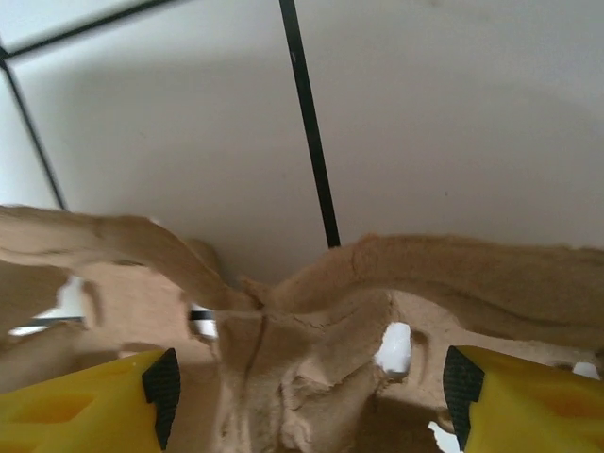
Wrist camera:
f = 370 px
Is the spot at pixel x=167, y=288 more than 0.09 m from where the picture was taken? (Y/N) Y
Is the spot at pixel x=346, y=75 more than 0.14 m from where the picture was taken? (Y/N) N
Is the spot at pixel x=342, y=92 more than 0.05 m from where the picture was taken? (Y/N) Y
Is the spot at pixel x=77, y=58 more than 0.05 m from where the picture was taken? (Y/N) Y
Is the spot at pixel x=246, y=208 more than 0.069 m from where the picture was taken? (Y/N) Y
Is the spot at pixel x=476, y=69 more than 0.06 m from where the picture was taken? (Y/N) Y
